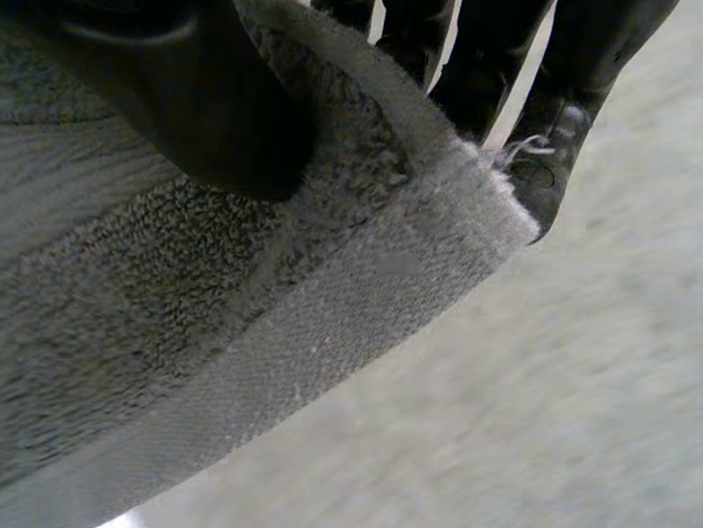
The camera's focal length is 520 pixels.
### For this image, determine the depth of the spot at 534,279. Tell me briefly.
53.8 cm or so.

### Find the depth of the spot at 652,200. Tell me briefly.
52.2 cm, roughly.

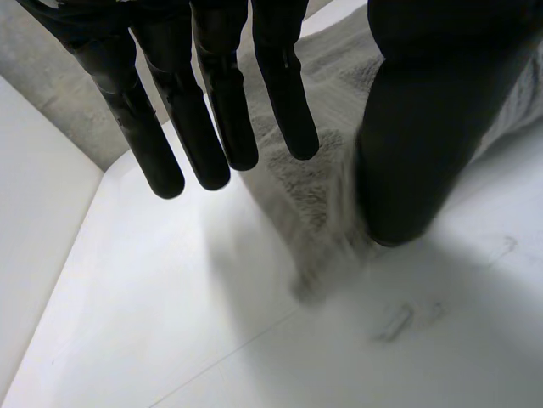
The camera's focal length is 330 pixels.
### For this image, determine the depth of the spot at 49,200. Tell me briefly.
43.3 cm or so.

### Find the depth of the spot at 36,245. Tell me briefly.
37.0 cm, roughly.

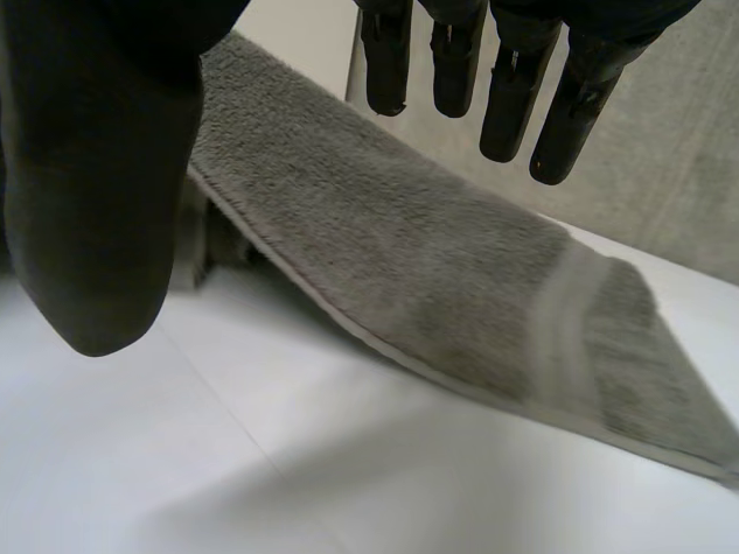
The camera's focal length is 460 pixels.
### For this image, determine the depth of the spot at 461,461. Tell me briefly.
18.9 cm or so.

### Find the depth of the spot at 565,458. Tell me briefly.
20.2 cm, roughly.

